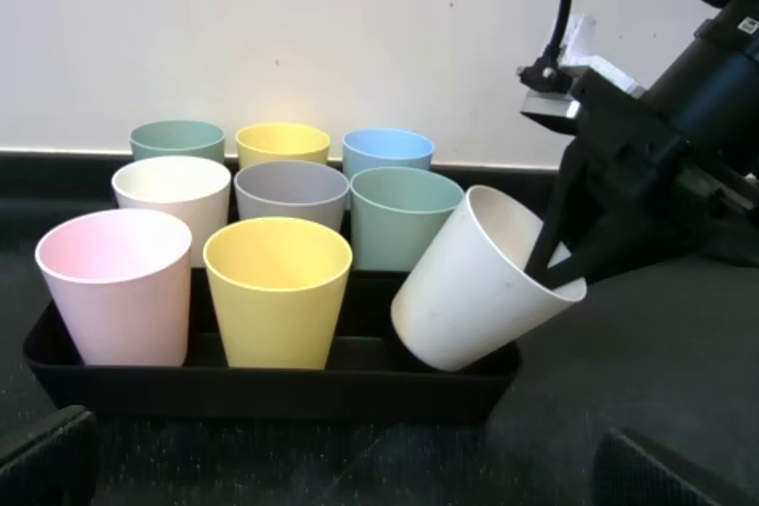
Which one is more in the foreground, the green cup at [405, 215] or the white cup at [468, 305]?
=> the white cup
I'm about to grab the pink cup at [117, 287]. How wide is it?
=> roughly 67 mm
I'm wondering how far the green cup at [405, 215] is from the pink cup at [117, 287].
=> roughly 171 mm
